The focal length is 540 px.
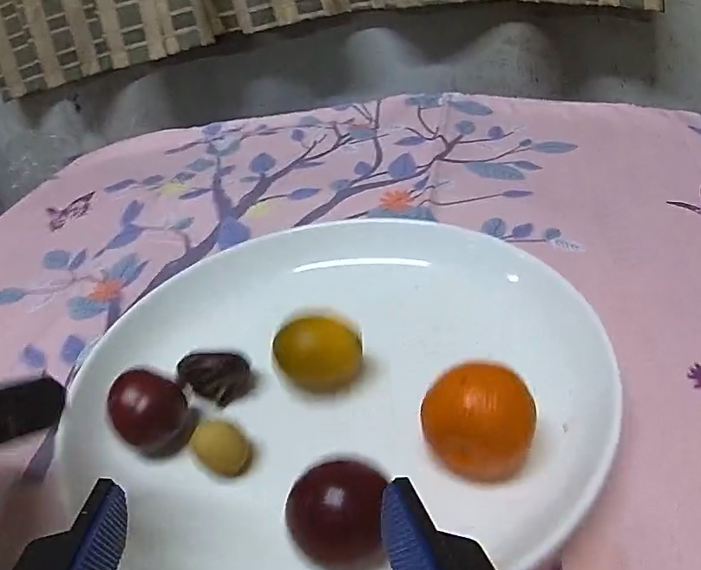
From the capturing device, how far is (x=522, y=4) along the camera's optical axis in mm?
849

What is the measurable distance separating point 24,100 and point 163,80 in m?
0.44

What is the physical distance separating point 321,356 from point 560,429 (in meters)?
0.11

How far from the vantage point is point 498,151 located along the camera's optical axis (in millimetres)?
464

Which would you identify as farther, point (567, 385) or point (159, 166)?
point (159, 166)

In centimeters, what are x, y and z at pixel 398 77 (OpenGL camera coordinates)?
(10.4, 40.2, -98.4)

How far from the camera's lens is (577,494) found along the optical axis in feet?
0.52

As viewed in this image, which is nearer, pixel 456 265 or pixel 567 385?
pixel 567 385

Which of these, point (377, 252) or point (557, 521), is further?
point (377, 252)

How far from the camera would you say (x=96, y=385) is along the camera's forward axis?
0.805 feet

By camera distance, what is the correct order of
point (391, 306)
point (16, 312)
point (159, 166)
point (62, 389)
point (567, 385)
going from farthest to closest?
point (159, 166)
point (16, 312)
point (391, 306)
point (567, 385)
point (62, 389)

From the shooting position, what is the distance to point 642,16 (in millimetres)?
794

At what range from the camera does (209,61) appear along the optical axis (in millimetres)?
1032

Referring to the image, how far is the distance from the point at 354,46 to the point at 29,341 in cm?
84.4

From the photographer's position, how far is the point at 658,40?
2.655ft

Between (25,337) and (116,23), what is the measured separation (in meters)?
0.78

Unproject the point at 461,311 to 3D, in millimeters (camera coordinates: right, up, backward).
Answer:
(59, -13, -282)

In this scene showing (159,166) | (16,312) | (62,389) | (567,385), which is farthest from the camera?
(159,166)

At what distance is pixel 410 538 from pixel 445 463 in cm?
10.9

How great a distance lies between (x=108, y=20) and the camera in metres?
0.85

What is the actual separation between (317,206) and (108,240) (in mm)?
189

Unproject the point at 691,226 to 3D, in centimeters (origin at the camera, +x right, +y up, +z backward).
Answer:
(25.3, 5.1, -33.6)

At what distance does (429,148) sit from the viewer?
0.47m
